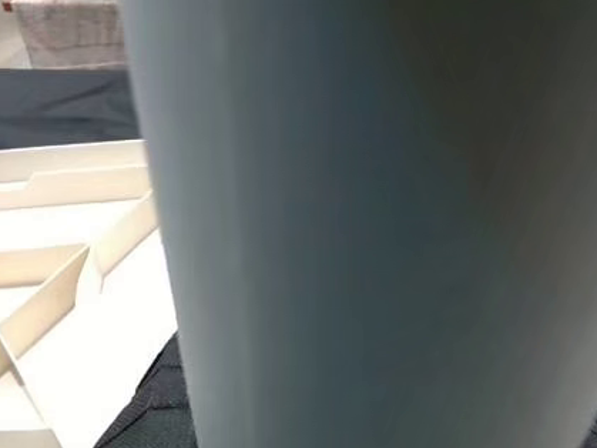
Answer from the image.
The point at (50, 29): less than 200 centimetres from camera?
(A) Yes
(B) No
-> (A)
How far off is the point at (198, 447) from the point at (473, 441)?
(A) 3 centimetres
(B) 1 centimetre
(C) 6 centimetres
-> (A)
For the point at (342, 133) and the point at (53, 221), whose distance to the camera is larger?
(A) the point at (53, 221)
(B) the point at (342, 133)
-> (A)
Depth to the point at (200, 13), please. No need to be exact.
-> 4 centimetres
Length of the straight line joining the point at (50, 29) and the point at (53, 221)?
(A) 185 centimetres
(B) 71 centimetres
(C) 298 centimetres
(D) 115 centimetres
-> (B)
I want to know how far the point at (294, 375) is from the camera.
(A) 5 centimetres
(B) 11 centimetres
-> (A)
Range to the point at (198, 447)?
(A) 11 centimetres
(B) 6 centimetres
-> (B)
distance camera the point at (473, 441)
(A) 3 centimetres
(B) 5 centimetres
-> (B)
